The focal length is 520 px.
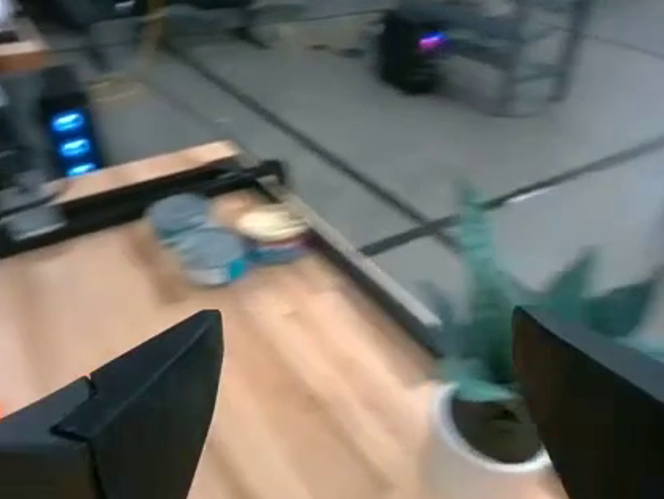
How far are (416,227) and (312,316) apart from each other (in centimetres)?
179.6

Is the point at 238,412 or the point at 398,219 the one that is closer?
the point at 238,412

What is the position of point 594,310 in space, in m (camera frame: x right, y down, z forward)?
(0.183, 0.042, 0.361)

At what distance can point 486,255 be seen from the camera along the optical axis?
1.212 ft

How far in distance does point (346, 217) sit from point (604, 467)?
231.7 cm

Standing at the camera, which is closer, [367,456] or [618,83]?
[367,456]

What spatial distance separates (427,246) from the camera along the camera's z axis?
2.216 meters

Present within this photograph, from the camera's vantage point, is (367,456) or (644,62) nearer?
(367,456)

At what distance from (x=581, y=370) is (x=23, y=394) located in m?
0.551

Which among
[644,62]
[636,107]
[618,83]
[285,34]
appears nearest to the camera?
[636,107]

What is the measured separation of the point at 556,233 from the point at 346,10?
4033 mm

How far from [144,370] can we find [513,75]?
3666 mm

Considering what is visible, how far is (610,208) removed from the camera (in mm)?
2509

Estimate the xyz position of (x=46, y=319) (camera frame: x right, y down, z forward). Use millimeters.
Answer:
(-323, 79, 584)

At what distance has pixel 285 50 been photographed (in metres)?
4.605

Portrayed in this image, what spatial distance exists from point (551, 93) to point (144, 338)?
3.913 meters

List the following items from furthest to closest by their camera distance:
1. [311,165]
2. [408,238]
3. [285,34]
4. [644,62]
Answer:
[285,34] > [644,62] > [311,165] > [408,238]

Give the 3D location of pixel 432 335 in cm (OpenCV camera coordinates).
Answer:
(10.7, 9.2, 55.5)

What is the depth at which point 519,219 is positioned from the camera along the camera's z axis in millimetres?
2398

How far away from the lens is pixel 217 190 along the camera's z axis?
0.808 meters

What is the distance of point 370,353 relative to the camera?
0.554m

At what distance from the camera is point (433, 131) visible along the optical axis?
3217 mm

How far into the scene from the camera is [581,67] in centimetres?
428.6
